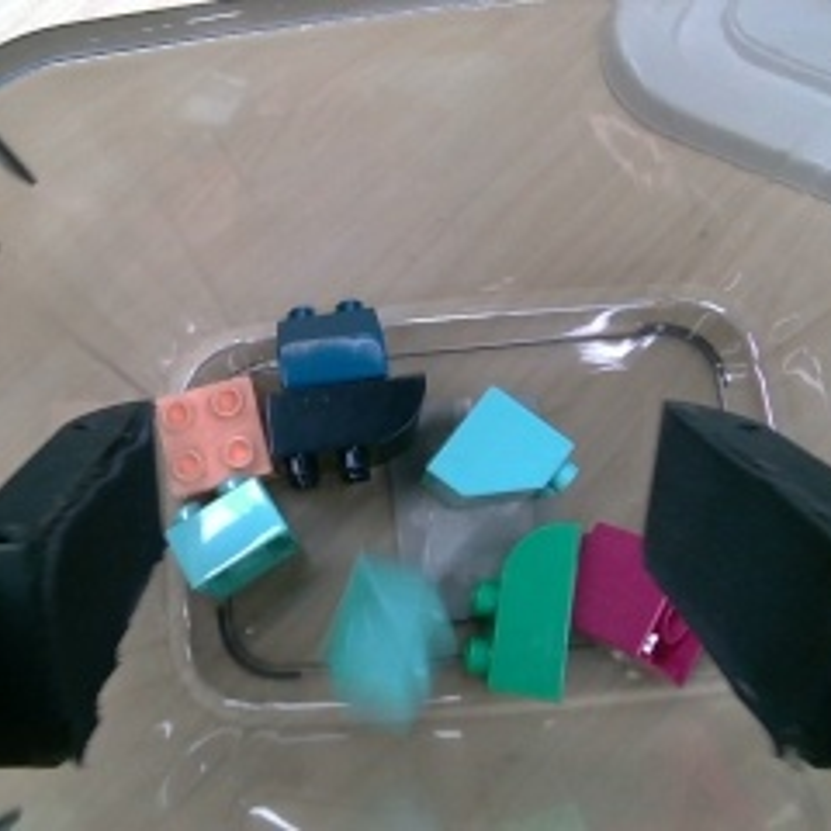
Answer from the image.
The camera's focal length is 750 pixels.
Find the true width of the teal block @ [503, 458]. Use millimetres. Answer in JSON. -> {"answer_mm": 29}
What is the distance between the camera and the teal block @ [503, 458] in millimetres? Answer in JSON. -> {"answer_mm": 211}
